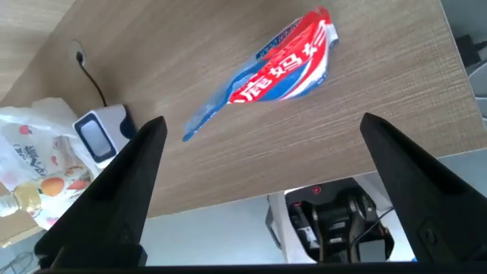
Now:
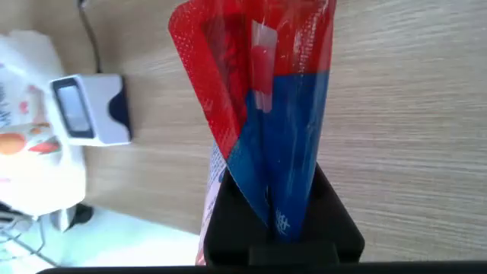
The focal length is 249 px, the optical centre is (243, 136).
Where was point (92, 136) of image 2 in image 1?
[114, 154]
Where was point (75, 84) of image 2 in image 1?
[93, 117]
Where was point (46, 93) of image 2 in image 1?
[70, 137]
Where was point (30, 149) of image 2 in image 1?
[68, 188]
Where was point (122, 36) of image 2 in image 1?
[117, 75]
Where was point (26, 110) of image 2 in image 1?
[56, 162]
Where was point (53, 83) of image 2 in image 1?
[75, 125]
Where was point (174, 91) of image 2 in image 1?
[164, 100]
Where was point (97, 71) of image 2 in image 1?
[105, 105]
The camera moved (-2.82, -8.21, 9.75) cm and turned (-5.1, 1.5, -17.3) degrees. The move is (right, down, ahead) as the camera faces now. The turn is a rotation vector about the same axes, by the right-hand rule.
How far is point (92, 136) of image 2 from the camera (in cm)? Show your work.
Same point in image 1: (114, 154)
Lens distortion: small
Without the rotation = (114, 154) rotated by (5.1, -1.5, 17.3) degrees = (109, 91)
Parallax in y = 91 - 136 = -45 px
Pixels from centre = 91 - 136 = -45 px
Depth = (focal length * move down - pixels from centre * move ahead) / parallax = (249 * (-8.21) - (-45) * 9.75) / (-45) = (-2044.29 - (-438.75)) / (-45) = -1605.54 / (-45) = 35.7 cm
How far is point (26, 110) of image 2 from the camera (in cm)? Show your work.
Same point in image 1: (56, 162)
Lens distortion: small
Without the rotation = (56, 162) rotated by (5.1, -1.5, 17.3) degrees = (49, 81)
Parallax in y = 81 - 110 = -29 px
Pixels from centre = 81 - 136 = -55 px
Depth = (focal length * move down - pixels from centre * move ahead) / parallax = (249 * (-8.21) - (-55) * 9.75) / (-29) = (-2044.29 - (-536.25)) / (-29) = -1508.04 / (-29) = 52.0 cm
